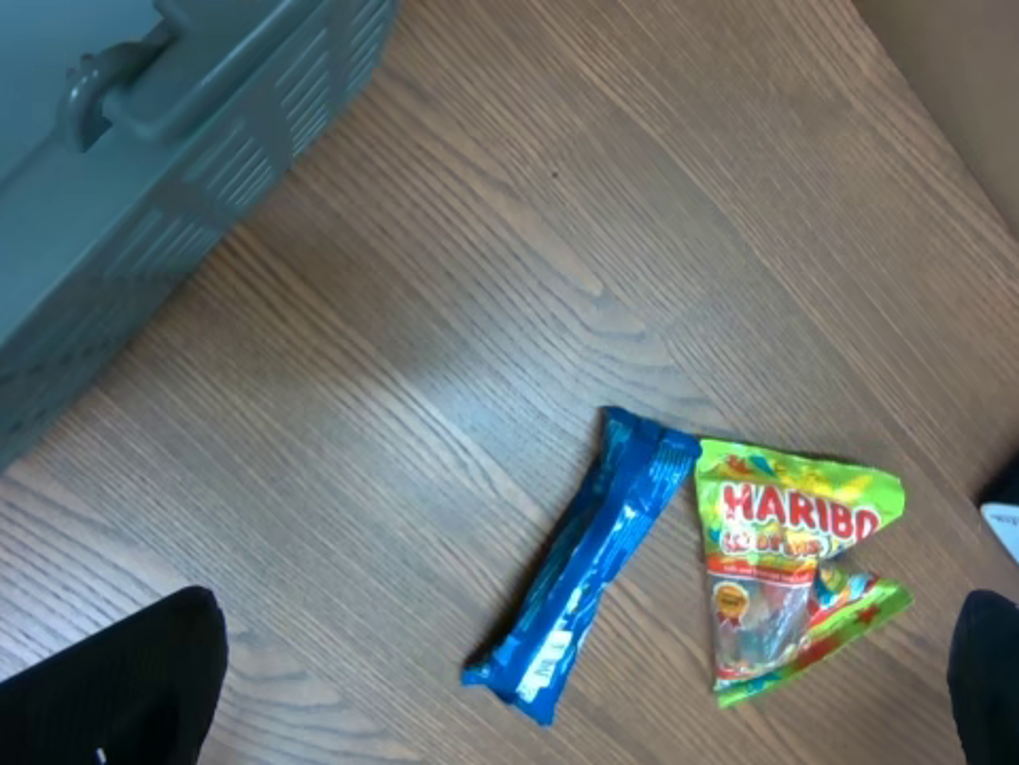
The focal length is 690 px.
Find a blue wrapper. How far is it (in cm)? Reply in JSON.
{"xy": [648, 455], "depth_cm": 40.9}
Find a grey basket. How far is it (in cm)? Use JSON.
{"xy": [73, 194], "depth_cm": 16.2}
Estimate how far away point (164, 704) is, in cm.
8.2
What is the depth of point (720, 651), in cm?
47.0
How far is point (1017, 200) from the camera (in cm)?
48.4
